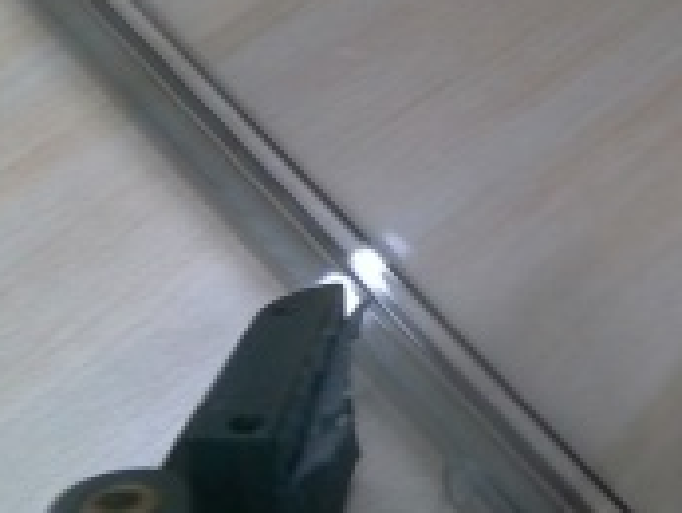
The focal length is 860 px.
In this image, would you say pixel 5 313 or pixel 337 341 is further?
pixel 5 313

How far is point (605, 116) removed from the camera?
0.14m

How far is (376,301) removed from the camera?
123 mm

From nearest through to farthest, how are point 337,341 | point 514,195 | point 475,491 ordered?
1. point 337,341
2. point 475,491
3. point 514,195

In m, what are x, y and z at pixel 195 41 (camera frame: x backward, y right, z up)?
(-0.139, -0.022, 0.033)

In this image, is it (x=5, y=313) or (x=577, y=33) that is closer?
(x=5, y=313)

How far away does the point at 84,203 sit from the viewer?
12.6cm

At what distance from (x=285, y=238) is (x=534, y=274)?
3.7 cm

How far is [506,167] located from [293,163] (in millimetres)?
33

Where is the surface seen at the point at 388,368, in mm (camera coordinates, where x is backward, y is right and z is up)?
(-119, 7, -16)

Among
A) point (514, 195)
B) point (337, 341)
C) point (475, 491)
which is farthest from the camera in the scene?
point (514, 195)

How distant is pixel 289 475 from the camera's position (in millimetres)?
71

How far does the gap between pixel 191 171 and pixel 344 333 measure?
4.6cm

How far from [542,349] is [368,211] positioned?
1.29 inches

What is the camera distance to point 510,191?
5.23 inches

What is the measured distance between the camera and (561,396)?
0.12 m

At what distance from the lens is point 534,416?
11.8 cm

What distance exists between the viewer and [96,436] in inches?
4.42

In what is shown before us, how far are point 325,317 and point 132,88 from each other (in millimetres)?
62

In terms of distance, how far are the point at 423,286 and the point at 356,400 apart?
2.0cm

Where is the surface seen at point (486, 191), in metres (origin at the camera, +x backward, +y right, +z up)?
(-0.133, 0.023, 0.010)

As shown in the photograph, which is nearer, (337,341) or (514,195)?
(337,341)

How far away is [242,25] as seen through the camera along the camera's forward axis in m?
0.14
